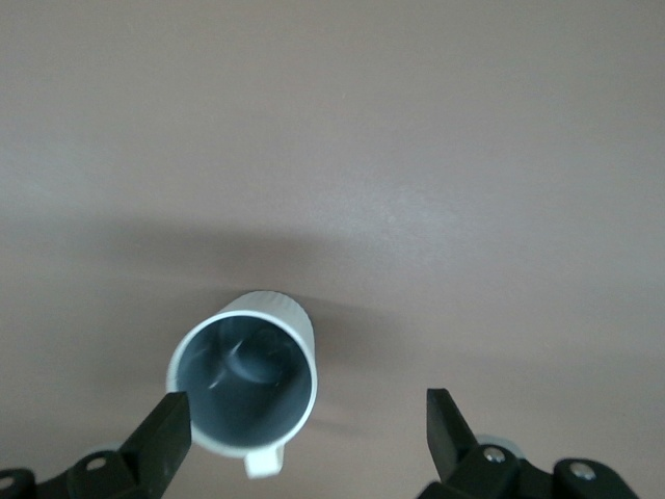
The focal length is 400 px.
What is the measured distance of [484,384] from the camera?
29.0 centimetres

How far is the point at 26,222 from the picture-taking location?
276 mm

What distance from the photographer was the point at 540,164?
28.4 cm

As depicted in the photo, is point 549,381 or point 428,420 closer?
point 428,420

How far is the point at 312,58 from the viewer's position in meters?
0.276

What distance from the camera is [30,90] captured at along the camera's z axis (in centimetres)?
27.2

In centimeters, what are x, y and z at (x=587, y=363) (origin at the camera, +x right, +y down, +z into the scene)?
(18.5, 8.2, 29.1)

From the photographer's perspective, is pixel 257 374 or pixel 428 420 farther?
pixel 257 374

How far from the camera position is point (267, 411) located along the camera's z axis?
0.811 ft

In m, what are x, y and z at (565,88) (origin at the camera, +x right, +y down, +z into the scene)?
(0.163, -0.114, 0.281)

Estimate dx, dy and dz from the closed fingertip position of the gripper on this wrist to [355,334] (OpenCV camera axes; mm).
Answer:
(26, -1, 123)

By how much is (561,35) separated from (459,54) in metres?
0.073

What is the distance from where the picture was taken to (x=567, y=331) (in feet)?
0.951

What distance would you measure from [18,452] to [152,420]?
246 mm

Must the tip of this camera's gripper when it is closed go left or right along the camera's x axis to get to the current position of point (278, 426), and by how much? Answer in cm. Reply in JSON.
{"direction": "left", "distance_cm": 1.9}

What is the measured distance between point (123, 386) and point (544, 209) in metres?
0.326

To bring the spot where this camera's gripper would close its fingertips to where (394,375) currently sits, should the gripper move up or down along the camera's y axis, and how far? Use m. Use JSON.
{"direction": "down", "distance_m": 0.030}

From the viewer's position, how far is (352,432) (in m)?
0.289

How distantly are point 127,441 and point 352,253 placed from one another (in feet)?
0.628

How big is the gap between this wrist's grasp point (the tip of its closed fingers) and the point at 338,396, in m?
0.133

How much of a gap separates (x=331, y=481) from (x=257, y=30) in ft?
1.063

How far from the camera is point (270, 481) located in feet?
0.956

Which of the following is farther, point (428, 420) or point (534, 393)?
point (534, 393)

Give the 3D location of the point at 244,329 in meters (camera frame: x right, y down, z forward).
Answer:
(-0.065, 0.056, 0.287)

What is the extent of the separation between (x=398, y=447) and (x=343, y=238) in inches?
6.18
